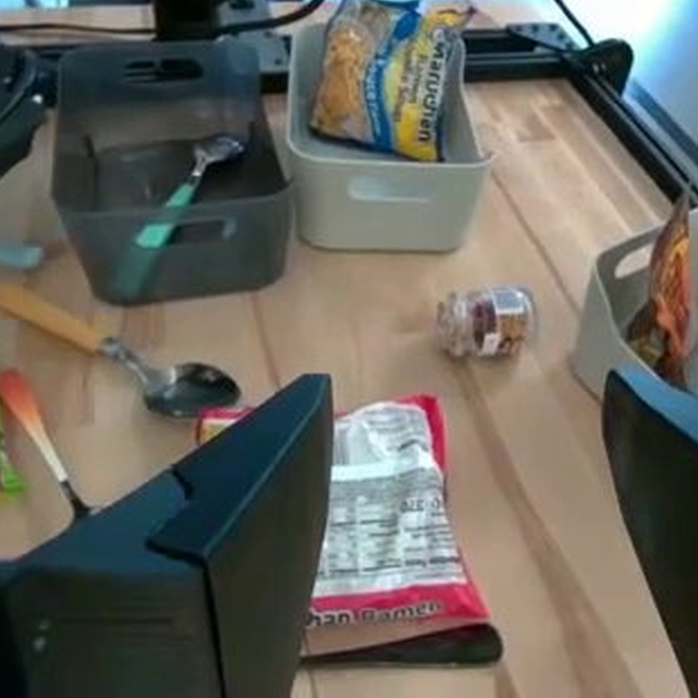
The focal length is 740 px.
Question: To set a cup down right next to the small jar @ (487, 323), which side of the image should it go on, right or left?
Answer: right

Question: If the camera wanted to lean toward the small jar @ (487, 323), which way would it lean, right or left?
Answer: right

